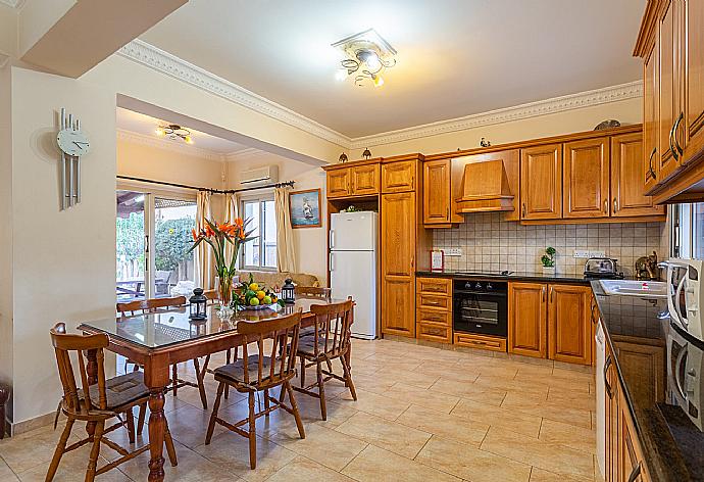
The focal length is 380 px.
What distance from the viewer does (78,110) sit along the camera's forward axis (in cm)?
281

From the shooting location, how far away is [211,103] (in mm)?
3764

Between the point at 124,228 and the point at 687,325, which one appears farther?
the point at 124,228

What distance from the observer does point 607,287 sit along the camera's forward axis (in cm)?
293

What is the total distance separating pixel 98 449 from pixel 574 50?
437 cm

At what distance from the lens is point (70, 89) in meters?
2.77

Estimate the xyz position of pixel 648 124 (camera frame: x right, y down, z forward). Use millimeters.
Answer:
(1545, -609, 1986)

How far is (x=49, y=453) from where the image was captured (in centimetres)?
232

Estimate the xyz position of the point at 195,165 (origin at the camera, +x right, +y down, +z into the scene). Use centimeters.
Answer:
(-269, -129, 655)

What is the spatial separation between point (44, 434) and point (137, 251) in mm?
3790

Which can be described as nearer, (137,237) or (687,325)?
(687,325)

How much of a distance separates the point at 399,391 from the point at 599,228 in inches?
114

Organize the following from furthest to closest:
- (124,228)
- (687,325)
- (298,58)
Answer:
(124,228), (298,58), (687,325)

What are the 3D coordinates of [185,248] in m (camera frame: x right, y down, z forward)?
(-2.87, 0.13, 6.55)

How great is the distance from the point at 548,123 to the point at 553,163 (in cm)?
65

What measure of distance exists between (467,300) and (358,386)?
1797mm

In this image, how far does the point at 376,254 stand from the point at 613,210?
270 cm

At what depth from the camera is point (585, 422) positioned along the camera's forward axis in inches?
108

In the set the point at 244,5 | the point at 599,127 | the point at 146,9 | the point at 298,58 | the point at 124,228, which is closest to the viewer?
the point at 146,9

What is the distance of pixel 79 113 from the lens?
281 centimetres

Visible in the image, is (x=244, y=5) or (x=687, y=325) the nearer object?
(x=687, y=325)

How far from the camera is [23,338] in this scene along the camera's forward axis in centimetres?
258

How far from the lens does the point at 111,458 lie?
228 centimetres
